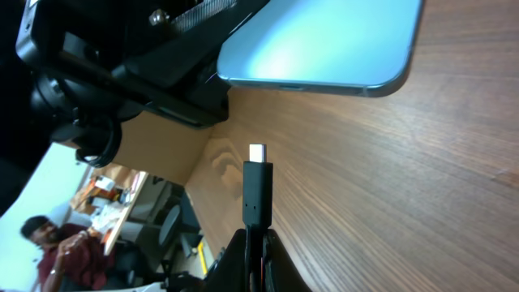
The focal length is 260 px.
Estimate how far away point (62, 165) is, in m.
2.64
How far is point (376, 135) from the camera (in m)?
0.39
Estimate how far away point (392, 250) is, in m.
0.32
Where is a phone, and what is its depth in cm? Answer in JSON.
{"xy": [318, 45], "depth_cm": 8.5}
